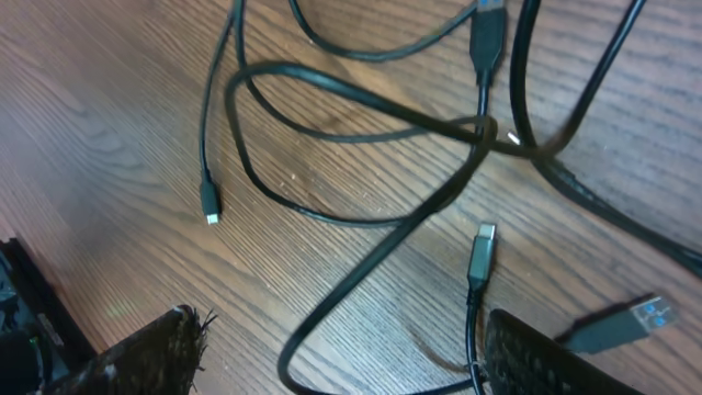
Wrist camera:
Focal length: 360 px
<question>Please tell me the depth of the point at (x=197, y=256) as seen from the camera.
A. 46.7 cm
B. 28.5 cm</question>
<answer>B. 28.5 cm</answer>
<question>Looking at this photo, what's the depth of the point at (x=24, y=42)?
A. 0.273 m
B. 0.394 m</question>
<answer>B. 0.394 m</answer>
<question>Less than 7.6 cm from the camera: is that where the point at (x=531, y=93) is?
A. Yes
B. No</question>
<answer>B. No</answer>
